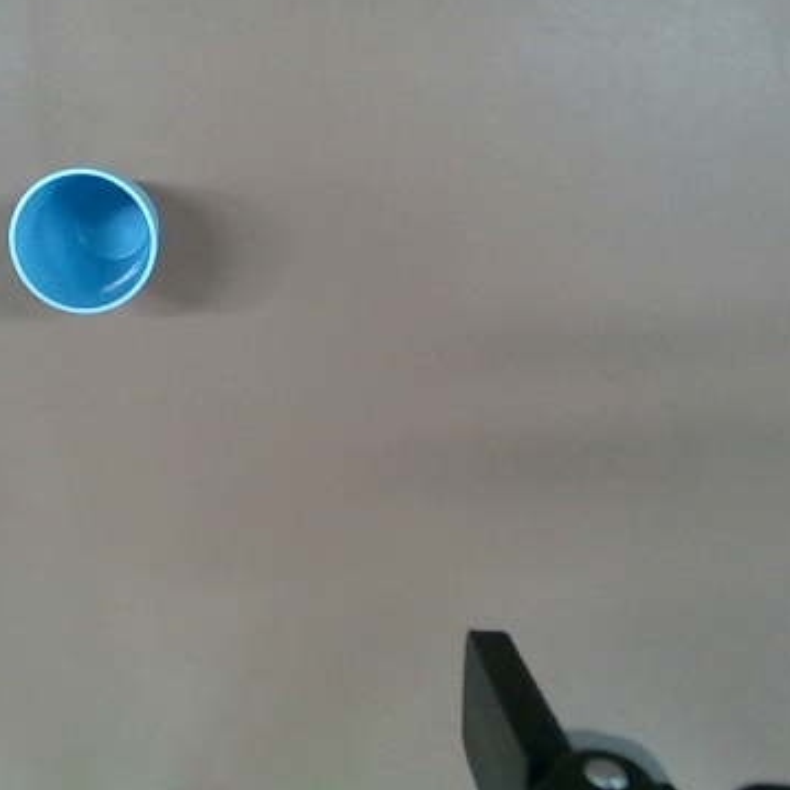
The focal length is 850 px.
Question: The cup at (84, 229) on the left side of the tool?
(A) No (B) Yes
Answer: (B)

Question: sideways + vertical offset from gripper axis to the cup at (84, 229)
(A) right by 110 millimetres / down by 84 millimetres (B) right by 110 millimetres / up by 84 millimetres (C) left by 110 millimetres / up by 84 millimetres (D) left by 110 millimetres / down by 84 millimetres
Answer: (C)

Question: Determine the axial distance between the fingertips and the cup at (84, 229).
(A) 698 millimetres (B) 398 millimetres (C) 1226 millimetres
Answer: (B)

